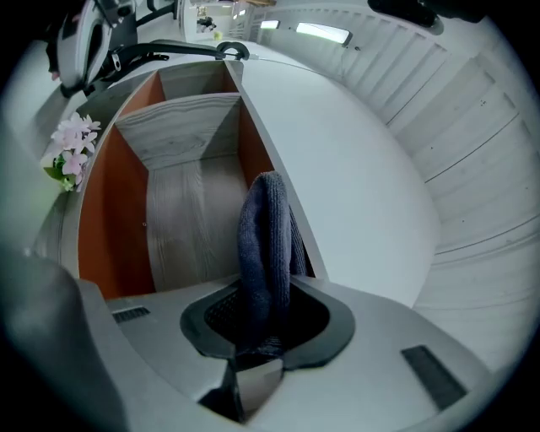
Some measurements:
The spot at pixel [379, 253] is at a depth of 27 cm.
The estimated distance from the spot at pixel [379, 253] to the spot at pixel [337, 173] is 25 cm.
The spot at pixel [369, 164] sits 40 cm from the camera.
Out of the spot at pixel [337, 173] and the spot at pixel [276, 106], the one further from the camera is the spot at pixel [276, 106].
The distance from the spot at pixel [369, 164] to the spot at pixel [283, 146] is 36 cm.
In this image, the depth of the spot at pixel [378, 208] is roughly 33 cm.
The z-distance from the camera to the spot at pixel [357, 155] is 40 cm.
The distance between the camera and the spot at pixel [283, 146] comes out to 31 cm.
